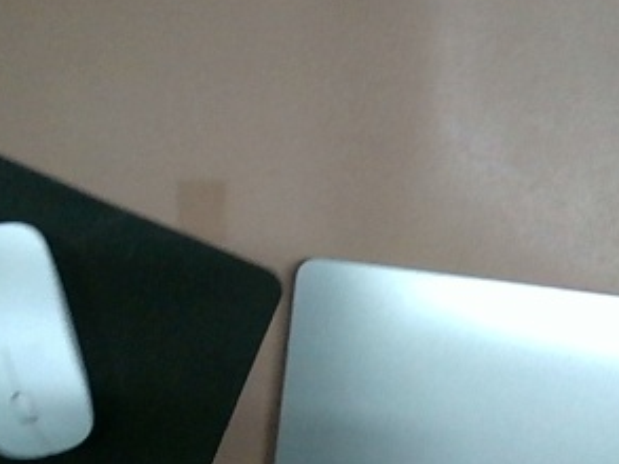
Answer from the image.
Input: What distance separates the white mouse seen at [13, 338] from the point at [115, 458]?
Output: It's about 7.6 cm.
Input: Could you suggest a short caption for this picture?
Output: Desk with a mouse and silver device
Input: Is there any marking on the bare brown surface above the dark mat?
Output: A faint, slightly darker rectangular patch
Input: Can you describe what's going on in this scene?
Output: A white computer mouse rests on a black mat at the left of a brownish surface. To the right is part of a flat silver object with a rounded corner, which looks like a closed laptop. The rest of the surface is mostly bare.
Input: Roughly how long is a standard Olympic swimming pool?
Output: 50 metres
